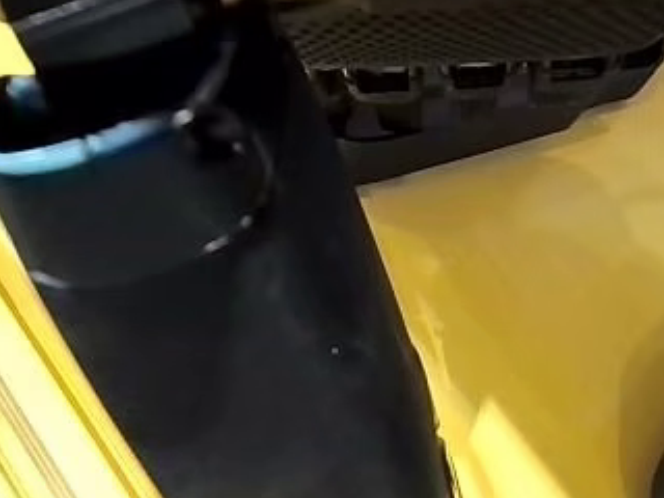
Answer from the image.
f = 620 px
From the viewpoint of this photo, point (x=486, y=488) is 0.19 meters away.
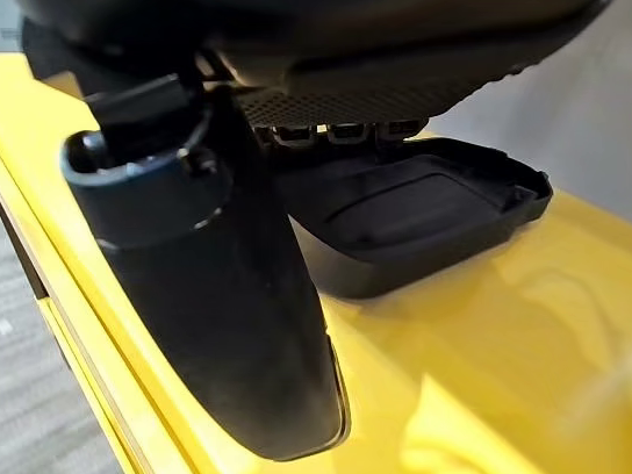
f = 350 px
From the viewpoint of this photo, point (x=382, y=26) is 0.05 meters away.
